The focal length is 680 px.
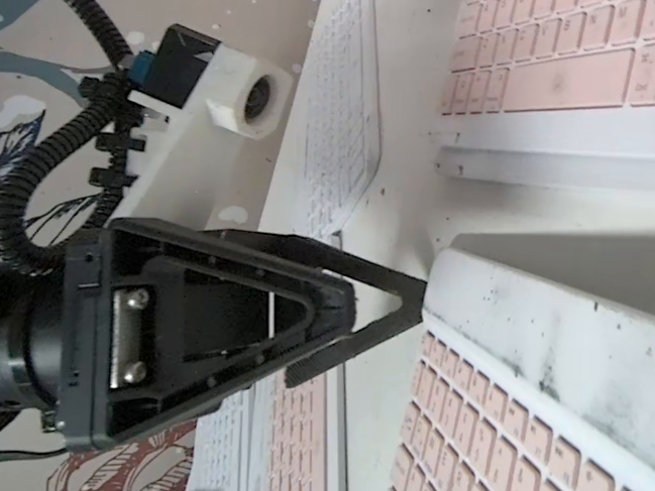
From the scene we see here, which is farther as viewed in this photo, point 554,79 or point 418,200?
point 418,200

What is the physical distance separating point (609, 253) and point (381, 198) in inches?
8.95

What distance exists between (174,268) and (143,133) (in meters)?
0.09

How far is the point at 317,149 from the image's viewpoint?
57.6 cm

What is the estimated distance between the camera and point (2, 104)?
0.75 m

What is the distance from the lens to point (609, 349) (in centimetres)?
16.6

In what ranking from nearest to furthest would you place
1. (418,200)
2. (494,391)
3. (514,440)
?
(514,440)
(494,391)
(418,200)

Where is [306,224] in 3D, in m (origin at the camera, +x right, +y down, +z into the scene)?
(-0.011, -0.017, 0.556)

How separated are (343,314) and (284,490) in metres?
0.26

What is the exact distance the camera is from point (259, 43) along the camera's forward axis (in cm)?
78.8

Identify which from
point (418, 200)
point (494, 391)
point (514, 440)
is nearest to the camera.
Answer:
point (514, 440)

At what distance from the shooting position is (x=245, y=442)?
22.79 inches

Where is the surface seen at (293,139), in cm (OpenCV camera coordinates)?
(-2.7, -9.4, 68.0)

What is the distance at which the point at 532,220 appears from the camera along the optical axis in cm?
26.0

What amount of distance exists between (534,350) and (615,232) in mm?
45

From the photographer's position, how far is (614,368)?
0.16m

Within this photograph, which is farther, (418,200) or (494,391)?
(418,200)

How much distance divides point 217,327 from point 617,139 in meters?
0.14

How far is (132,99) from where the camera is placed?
0.33 m

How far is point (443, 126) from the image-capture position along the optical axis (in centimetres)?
33.7

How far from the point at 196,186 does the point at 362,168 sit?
0.17m

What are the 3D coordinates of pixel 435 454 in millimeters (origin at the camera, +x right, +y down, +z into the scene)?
(42, 72, 265)
